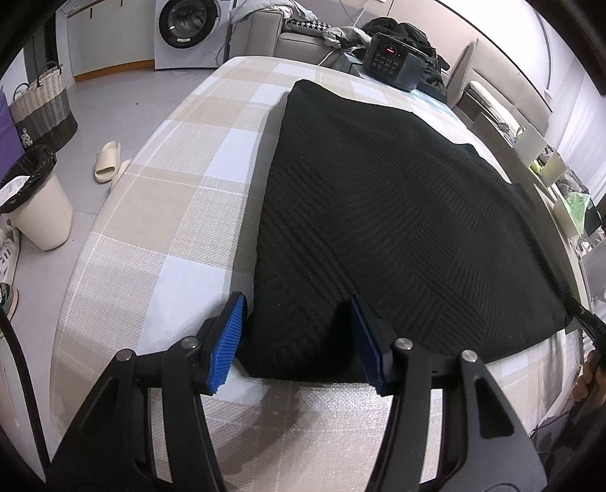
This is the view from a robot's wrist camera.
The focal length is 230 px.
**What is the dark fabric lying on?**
A table with a checked cloth

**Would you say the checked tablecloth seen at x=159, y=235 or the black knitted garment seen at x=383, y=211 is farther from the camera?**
the black knitted garment

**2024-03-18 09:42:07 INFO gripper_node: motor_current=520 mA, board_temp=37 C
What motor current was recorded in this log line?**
520 mA

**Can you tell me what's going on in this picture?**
A gripper with blue pads is at the near edge of a black textured cloth spread on a checked tablecloth, in a room with a washing machine and a sofa in the background.

